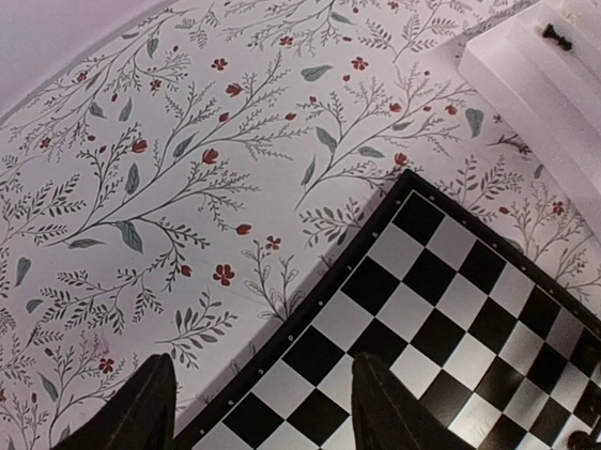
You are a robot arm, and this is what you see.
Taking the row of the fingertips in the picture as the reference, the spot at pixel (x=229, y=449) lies below it.
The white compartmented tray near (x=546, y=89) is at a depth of 29.6 centimetres.
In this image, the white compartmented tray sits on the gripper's right.
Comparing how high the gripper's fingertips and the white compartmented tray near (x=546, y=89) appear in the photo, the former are lower.
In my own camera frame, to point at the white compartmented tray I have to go up.
